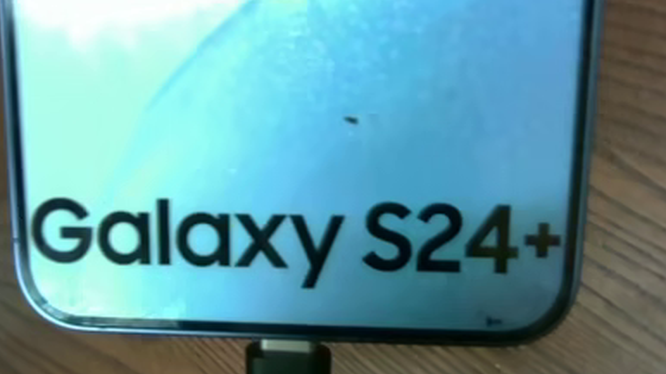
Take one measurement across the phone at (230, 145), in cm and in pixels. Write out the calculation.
Physical size ≈ 7.3 cm
Endpoints: (9, 145), (587, 145)
Size in pixels = 587 - 9 = 578 px
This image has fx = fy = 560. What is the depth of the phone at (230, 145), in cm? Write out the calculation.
Distance from the camera = focal length × physical size / size in pixels = 560 × 7.3 / 578 = 7.1 cm
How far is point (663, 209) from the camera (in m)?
0.186
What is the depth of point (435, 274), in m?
0.071
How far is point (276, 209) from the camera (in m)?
0.072
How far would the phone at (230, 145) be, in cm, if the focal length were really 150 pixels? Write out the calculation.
Distance from the camera = focal length × physical size / size in pixels = 150 × 7.3 / 578 = 1.9 cm
